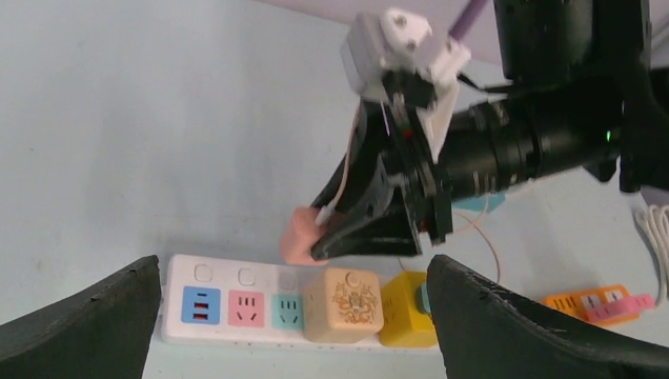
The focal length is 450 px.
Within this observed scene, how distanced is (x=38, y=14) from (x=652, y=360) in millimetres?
666

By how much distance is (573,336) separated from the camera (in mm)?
84

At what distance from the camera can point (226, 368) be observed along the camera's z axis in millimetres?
405

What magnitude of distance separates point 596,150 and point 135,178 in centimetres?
41.5

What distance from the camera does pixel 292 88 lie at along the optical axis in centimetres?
64.2

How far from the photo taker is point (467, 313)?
0.116 m

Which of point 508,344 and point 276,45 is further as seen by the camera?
point 276,45

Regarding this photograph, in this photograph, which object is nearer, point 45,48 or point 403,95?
point 403,95

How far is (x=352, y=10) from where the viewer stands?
30.19 inches

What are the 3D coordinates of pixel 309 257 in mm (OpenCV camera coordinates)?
(-20, 52, 346)

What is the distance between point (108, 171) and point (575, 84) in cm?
42.4

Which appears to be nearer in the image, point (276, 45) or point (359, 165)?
point (359, 165)

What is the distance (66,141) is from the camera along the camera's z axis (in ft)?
1.511

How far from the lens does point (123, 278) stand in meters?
0.115

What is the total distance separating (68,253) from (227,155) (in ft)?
0.678

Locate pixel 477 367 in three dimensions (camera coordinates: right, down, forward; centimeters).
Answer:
(3.4, 4.3, 11.0)

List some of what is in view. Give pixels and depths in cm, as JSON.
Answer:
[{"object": "beige adapter", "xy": [356, 305], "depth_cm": 39.5}, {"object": "blue USB panel", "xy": [200, 305], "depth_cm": 39.8}, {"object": "yellow adapter", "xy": [405, 316], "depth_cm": 42.0}]

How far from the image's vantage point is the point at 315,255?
1.104ft
